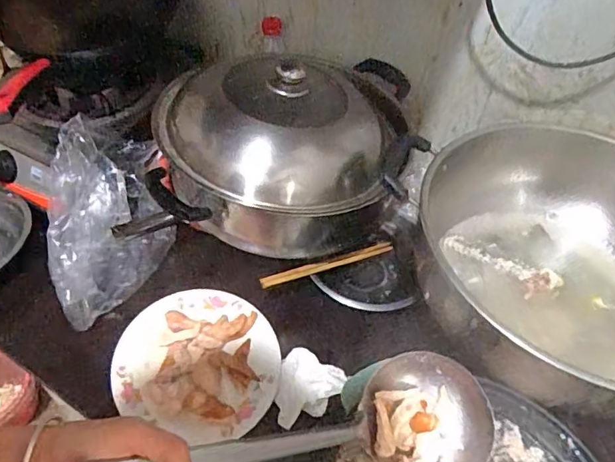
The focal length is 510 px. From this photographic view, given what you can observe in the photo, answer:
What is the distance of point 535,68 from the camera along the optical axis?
670 mm

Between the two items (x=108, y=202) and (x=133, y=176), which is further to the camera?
(x=133, y=176)

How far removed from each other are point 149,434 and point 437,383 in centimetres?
27.1

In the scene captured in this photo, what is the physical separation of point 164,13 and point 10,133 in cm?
37.0

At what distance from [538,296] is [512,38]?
0.320m

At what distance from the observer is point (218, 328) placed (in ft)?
2.094

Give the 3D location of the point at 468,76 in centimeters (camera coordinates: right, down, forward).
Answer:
(22.5, -22.1, 73.7)

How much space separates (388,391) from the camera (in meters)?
0.480

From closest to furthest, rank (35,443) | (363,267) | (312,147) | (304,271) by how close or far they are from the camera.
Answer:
(35,443), (312,147), (304,271), (363,267)

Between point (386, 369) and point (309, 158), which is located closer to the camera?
point (386, 369)

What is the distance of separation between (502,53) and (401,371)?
0.445 metres

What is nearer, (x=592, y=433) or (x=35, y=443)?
(x=35, y=443)

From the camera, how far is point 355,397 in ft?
1.598

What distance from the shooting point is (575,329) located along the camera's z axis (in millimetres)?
609

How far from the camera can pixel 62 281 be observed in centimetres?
63.0

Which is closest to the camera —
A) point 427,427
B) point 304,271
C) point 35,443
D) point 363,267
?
point 35,443

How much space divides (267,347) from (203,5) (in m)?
0.639

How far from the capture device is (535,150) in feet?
2.057

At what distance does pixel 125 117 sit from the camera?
746 mm

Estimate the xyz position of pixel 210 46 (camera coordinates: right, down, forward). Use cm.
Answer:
(-19.4, -36.5, 96.9)

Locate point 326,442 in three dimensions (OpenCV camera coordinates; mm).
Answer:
(12, 165, 414)

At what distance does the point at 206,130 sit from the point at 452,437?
0.426 metres

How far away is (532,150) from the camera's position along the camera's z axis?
0.629 metres
